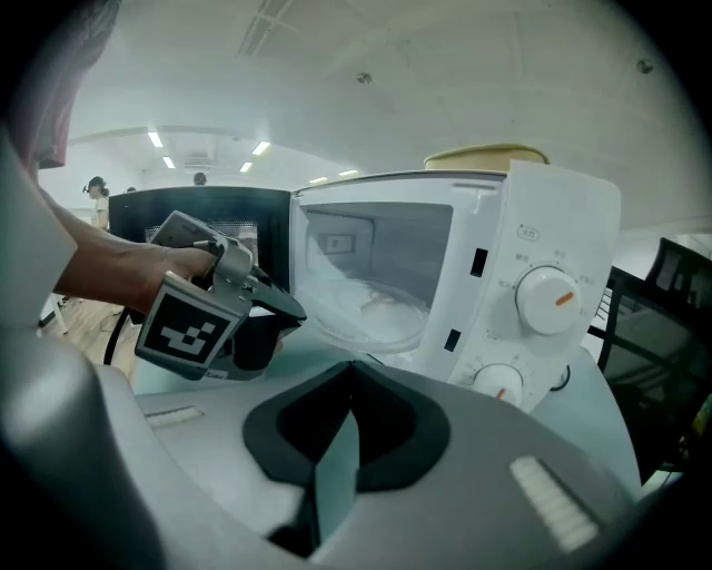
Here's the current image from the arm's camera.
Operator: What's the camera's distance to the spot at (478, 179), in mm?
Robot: 118
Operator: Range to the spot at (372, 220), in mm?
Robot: 517
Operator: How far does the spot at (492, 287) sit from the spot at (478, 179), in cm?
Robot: 9.7
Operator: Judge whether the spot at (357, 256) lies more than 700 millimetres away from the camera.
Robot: No
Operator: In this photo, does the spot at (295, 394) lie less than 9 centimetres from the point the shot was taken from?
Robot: Yes
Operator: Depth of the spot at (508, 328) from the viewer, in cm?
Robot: 9.8
